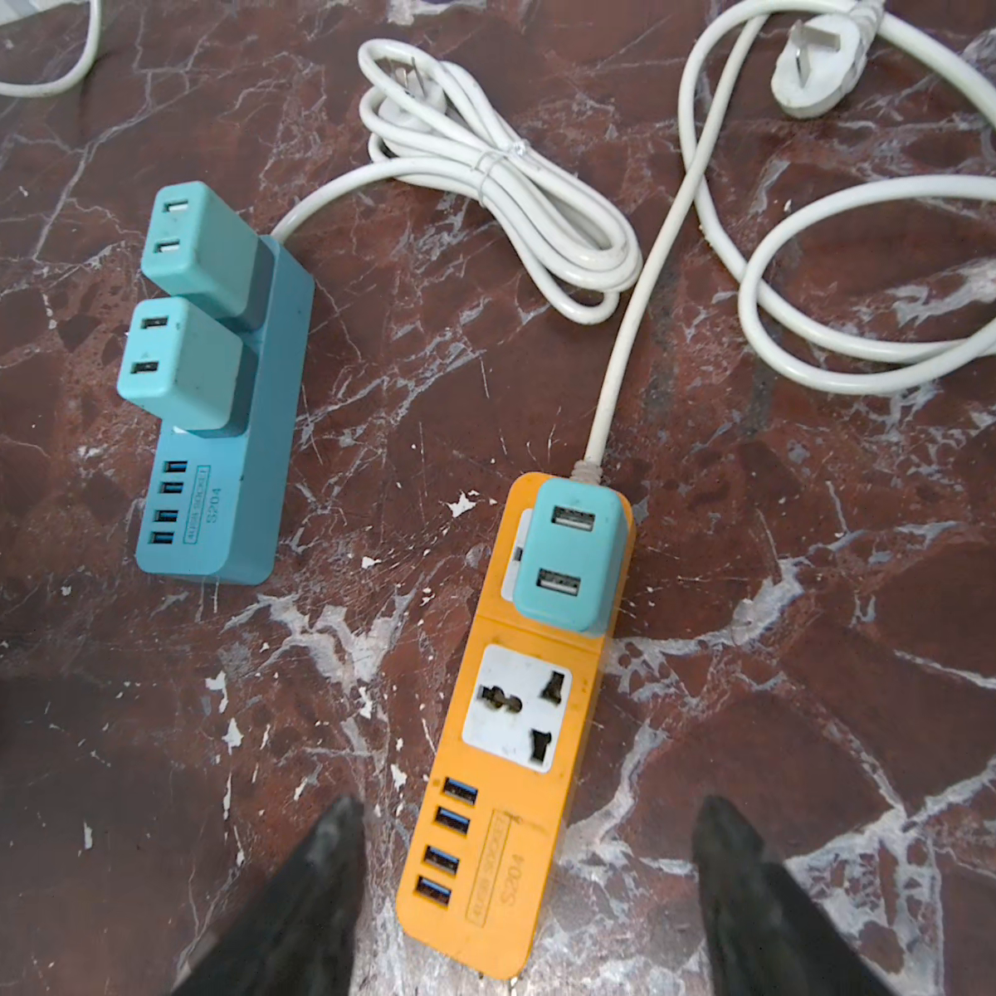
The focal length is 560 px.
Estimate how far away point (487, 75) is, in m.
0.31
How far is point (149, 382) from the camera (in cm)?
21.5
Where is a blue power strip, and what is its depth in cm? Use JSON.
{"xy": [241, 499], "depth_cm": 25.2}
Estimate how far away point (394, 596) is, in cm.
25.5
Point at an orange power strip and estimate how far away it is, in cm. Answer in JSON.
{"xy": [514, 734], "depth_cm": 20.1}
